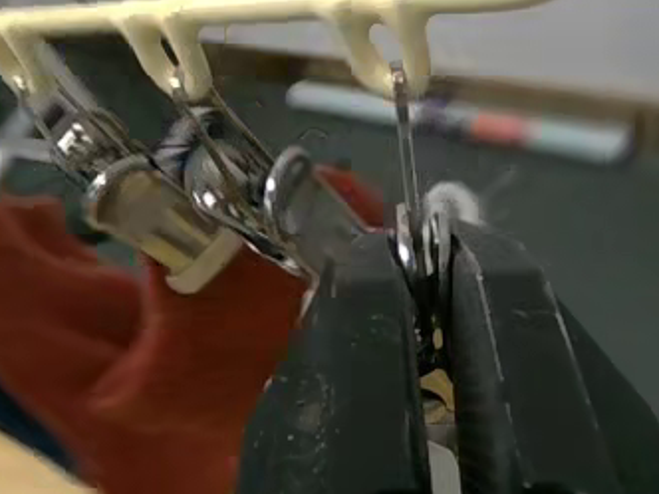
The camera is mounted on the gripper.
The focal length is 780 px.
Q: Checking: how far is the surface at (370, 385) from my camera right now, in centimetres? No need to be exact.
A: 7 cm, roughly.
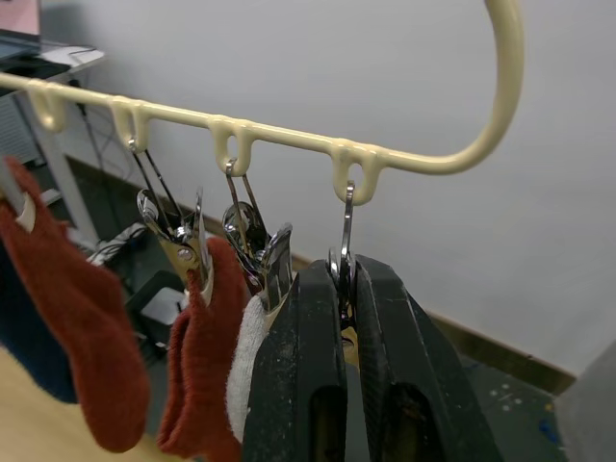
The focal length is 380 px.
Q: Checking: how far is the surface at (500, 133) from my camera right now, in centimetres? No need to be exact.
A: 10 cm, roughly.
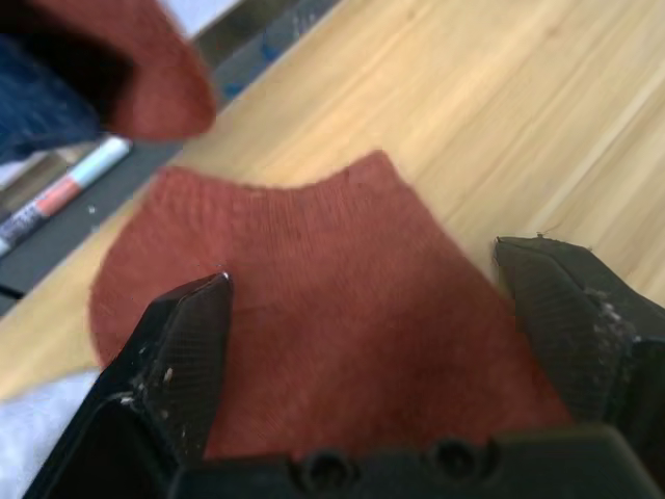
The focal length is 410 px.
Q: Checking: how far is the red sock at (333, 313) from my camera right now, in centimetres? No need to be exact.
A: 10 cm, roughly.
